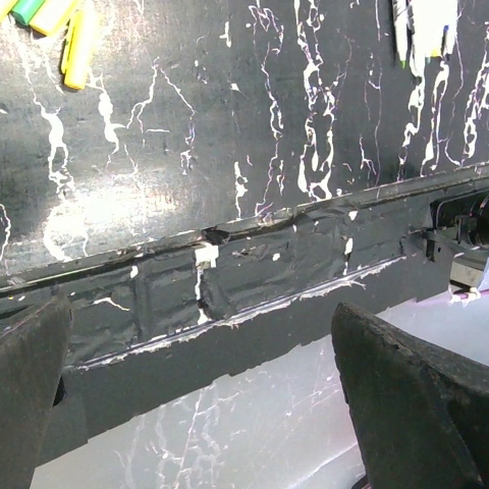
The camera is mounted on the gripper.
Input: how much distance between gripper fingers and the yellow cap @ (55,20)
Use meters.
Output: 0.180 meters
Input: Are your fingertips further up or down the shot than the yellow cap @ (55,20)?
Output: down
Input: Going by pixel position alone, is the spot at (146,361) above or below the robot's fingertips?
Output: below
